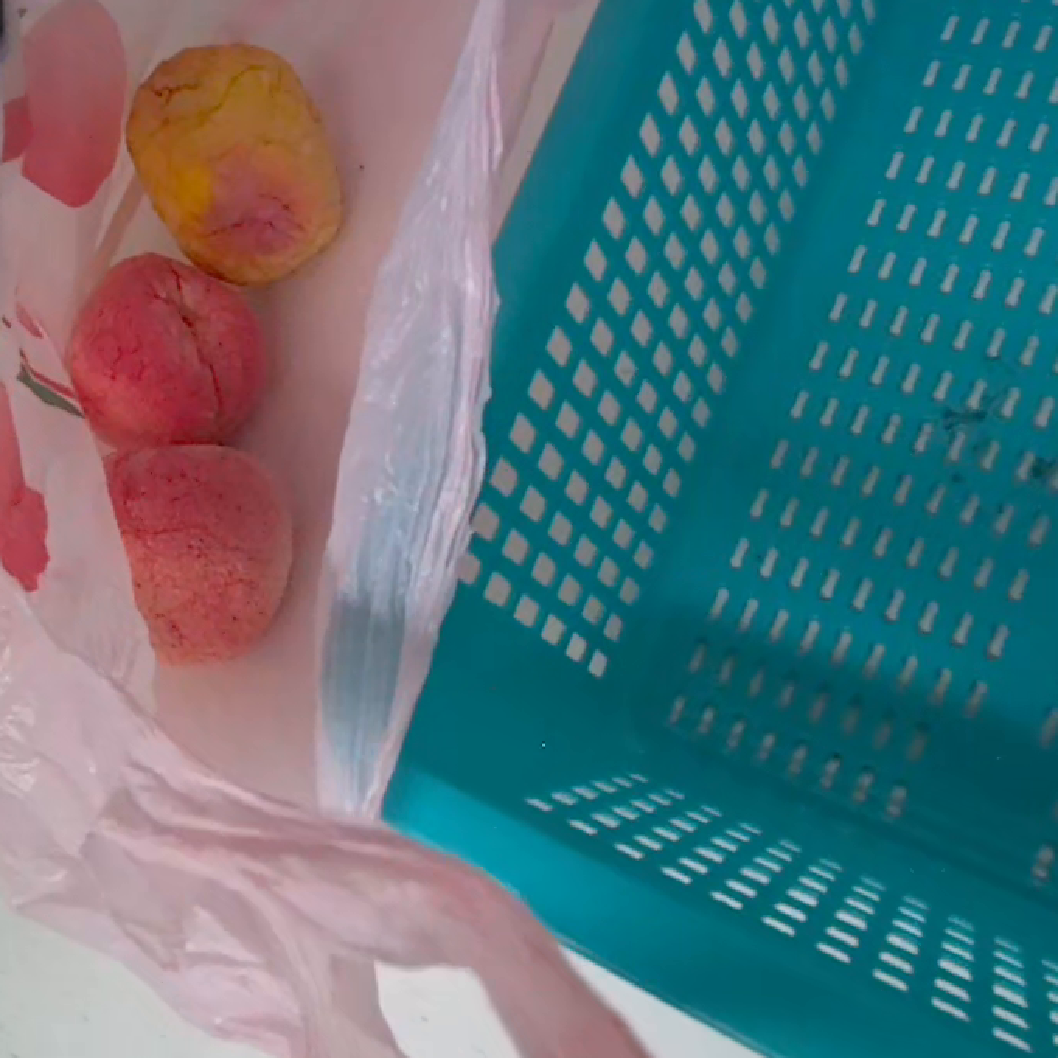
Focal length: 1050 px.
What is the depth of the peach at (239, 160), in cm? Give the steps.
True span ≈ 6.1 cm
Endpoints: (153, 204), (321, 120)
Apparent span = √((321 − 153)² + (204 − 120)²) = 188 px
Distance from the camera = focal length × true span ÷ apparent span = 1050 × 6.1 ÷ 188 = 34.1 cm
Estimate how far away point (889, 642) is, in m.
0.283
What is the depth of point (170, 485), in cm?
32.3
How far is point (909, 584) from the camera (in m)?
0.285
